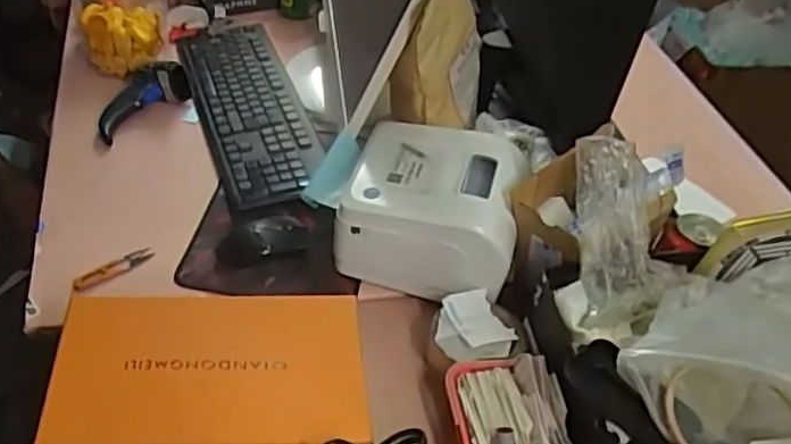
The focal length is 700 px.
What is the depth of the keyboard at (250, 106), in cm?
101.6
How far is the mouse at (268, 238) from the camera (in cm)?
85.6
